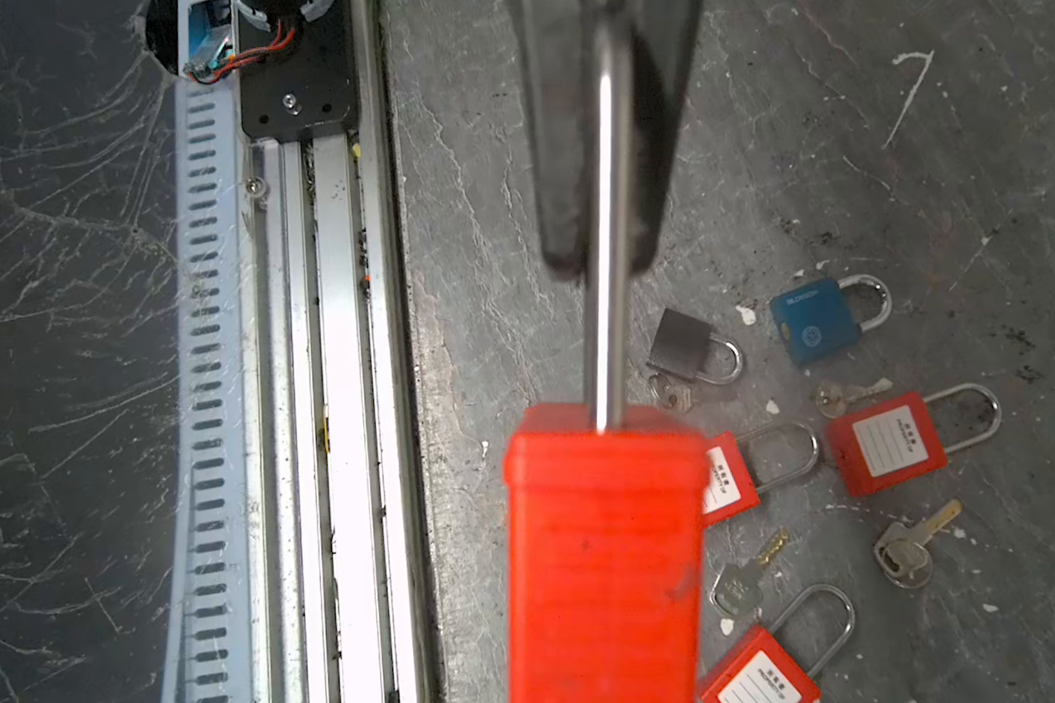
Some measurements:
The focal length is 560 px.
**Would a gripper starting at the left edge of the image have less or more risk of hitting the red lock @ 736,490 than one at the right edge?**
less

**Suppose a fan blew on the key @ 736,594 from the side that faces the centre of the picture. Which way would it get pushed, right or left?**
right

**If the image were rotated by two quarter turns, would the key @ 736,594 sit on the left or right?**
left

